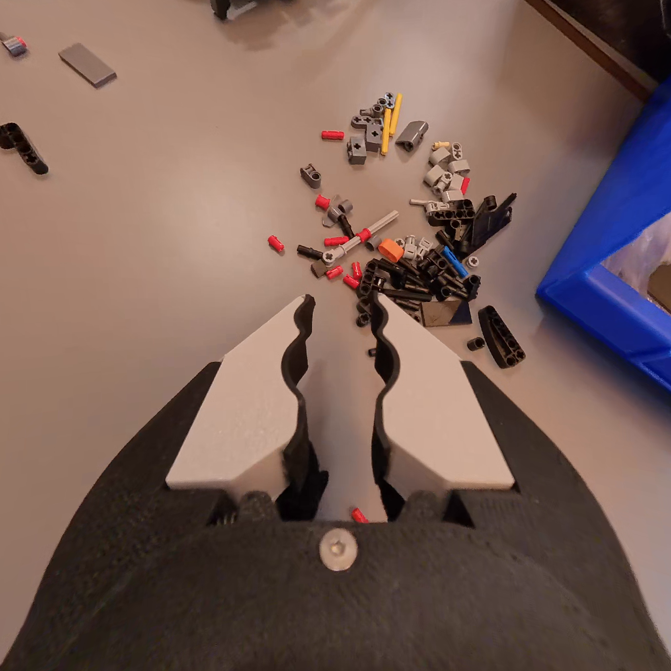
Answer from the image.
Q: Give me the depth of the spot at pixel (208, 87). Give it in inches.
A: Depth: 8.6 inches.
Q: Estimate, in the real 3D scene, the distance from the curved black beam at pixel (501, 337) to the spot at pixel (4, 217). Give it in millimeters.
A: I get 292 millimeters.
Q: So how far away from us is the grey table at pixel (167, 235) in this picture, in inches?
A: Depth: 7.5 inches.
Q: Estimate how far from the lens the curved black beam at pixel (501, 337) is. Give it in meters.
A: Close to 0.195 meters.
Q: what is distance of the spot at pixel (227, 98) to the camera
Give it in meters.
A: I'd estimate 0.219 meters.
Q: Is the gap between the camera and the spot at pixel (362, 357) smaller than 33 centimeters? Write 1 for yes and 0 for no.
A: 1
